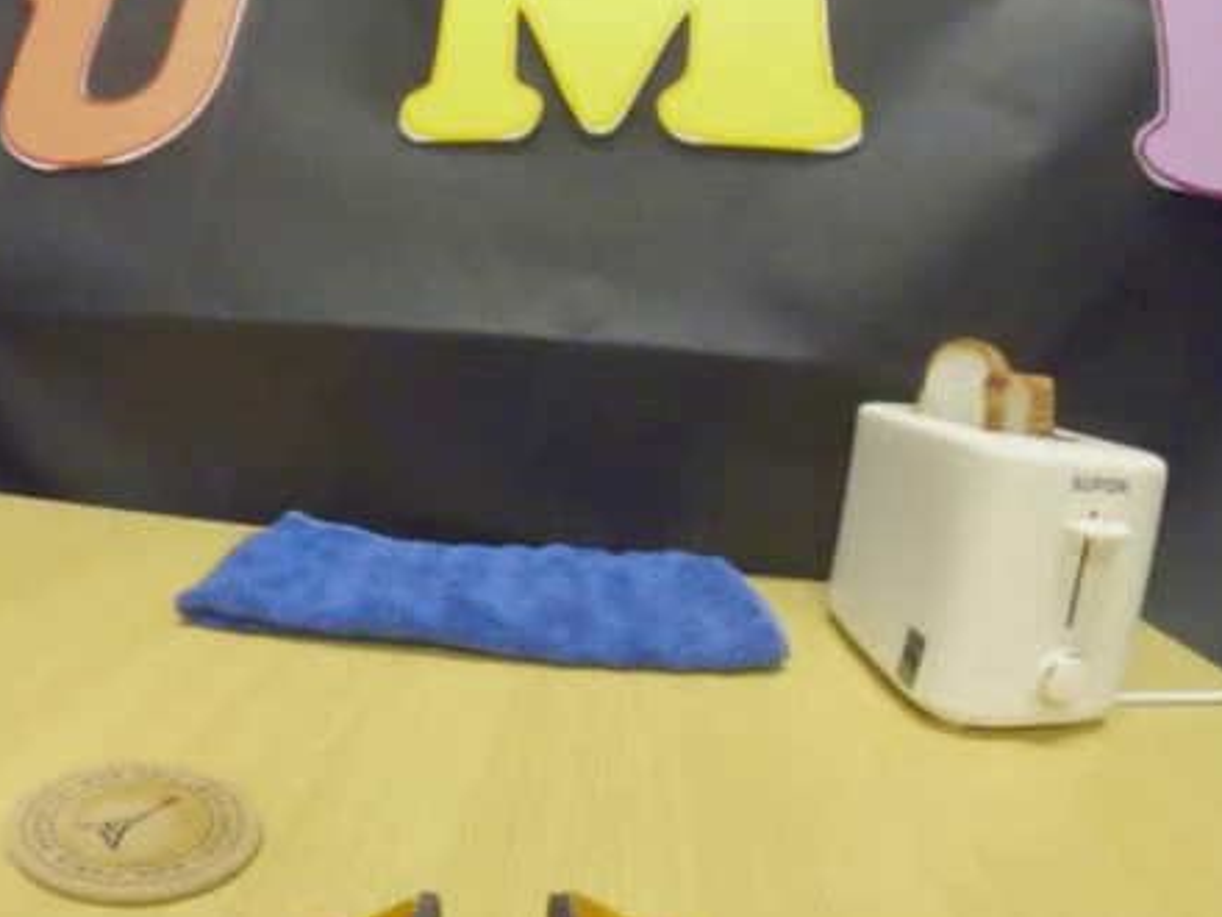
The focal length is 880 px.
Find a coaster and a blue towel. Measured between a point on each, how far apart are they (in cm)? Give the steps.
Coaster: at (126, 832), depth: about 27.0 cm
Blue towel: at (559, 604), depth: about 52.2 cm
Offset across the image: about 17.5 cm
Depth offset = 52.2 - 27.0 = 25.2 cm
Straight-line distance = sqrt(offset across the image^2 + depth offset^2) = sqrt(17.5^2 + 25.2^2) = 30.7 cm
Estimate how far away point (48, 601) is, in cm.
49.8
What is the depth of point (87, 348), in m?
0.730
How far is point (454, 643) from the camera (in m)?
0.488
